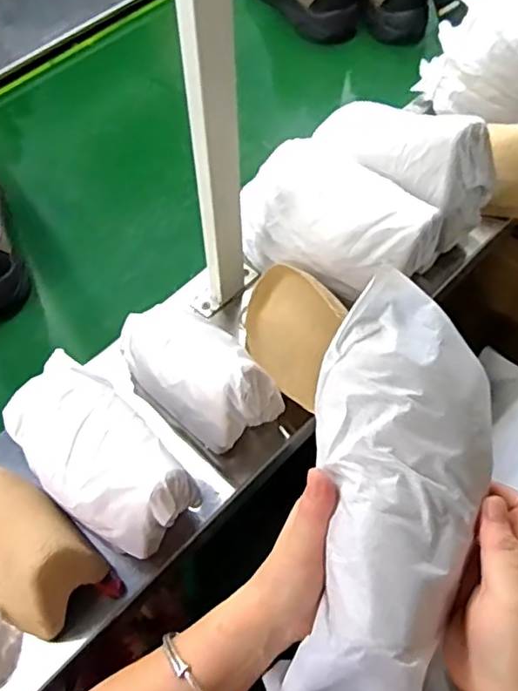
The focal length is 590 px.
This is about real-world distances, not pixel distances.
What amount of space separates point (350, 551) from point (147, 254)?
1.843 ft

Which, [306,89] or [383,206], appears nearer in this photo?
[383,206]

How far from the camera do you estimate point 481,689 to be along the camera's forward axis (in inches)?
12.74

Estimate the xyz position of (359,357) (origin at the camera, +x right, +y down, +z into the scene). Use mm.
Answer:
(59, 8, 354)

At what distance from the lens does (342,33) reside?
105.1 cm

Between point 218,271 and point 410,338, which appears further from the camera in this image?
point 218,271

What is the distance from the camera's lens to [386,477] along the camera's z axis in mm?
337

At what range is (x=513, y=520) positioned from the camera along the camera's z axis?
35.5 centimetres

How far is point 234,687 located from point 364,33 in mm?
1033

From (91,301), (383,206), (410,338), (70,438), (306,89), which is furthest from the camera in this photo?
(306,89)

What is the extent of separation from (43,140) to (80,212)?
0.168 meters

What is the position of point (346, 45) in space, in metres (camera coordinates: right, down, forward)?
(0.147, -0.505, 1.056)

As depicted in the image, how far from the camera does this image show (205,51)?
47.2 centimetres

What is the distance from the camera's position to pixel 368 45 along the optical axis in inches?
41.92

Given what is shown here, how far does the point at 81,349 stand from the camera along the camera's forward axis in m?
0.719

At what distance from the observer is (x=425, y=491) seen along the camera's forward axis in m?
0.333

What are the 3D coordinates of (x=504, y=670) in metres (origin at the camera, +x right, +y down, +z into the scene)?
(0.132, 0.175, 0.314)

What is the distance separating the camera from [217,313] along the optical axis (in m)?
0.708

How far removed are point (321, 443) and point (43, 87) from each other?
2.936ft

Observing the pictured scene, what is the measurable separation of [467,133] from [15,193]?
59.9cm

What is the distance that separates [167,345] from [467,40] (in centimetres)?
59.8

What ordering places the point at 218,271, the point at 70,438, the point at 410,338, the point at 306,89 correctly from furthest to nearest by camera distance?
1. the point at 306,89
2. the point at 218,271
3. the point at 70,438
4. the point at 410,338
